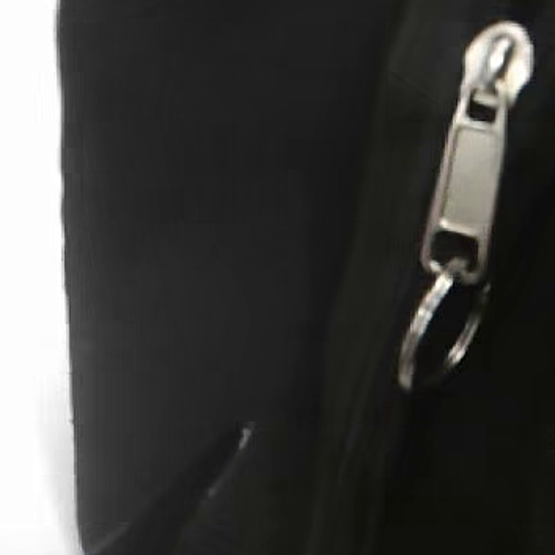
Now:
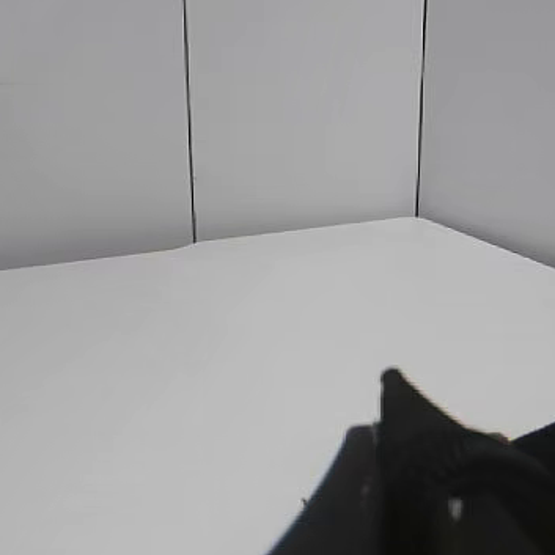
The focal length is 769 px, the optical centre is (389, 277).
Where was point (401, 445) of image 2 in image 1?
on the gripper
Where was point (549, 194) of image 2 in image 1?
out of view
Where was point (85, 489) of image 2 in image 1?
out of view
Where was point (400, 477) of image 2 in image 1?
on the gripper
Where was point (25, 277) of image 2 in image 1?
out of view
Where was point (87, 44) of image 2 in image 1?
out of view
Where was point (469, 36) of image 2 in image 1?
out of view
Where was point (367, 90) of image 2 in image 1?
out of view
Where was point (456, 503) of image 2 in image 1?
on the gripper
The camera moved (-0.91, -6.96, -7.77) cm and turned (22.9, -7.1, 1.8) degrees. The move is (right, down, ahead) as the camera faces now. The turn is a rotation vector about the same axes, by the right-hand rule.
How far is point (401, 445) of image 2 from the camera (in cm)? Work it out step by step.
Same point in image 1: it moves with the camera, so can't triangulate
Depth by eye ≈ 10.5 cm
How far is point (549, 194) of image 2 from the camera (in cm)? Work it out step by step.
Same point in image 1: out of view, so can't triangulate
Depth by eye ≈ 85.7 cm
